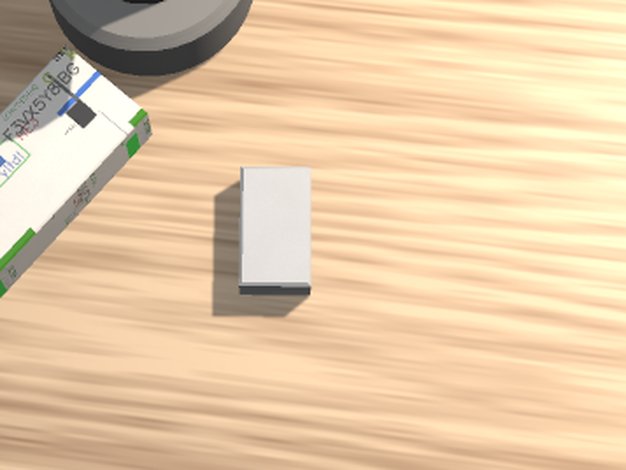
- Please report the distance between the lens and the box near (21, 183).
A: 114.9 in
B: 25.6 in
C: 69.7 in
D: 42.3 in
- B
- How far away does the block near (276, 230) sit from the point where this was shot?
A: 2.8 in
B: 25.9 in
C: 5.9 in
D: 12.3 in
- B
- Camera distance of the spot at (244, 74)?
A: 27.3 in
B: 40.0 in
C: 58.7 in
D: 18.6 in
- A
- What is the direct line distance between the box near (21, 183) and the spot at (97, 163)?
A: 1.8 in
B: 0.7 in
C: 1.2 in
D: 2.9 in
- C
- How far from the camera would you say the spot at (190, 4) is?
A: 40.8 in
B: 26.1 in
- B
